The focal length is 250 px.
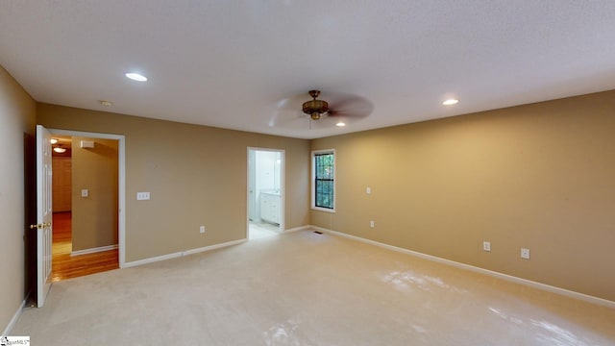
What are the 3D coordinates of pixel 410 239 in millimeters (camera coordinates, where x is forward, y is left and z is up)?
(4449, -1848, -1195)

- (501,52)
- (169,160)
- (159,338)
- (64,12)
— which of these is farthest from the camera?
(169,160)

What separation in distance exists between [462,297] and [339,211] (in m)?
3.06

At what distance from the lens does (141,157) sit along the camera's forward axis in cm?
396

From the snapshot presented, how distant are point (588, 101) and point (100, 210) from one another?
292 inches

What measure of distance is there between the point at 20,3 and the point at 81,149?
13.6 feet

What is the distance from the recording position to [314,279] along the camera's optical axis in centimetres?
339

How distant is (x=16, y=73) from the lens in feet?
7.36

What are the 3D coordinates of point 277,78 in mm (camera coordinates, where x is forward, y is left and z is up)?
(2324, 283, 885)

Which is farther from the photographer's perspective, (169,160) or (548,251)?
(169,160)

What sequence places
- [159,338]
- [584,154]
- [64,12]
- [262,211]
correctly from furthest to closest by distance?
[262,211] > [584,154] > [159,338] > [64,12]

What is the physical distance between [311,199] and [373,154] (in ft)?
7.01

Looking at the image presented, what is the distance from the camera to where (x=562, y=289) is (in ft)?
9.82

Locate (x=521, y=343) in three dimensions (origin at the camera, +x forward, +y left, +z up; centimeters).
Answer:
(213, -183, -146)

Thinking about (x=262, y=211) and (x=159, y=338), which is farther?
(x=262, y=211)

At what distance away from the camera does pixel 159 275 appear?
138 inches

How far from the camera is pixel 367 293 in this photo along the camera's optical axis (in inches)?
118

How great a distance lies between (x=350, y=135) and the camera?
5465 millimetres

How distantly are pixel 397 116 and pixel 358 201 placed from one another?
6.80ft

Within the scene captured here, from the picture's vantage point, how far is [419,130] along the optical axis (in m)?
4.30

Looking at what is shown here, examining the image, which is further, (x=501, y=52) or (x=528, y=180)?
(x=528, y=180)

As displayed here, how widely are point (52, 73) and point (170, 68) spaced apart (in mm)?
1145

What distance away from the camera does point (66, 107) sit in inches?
133
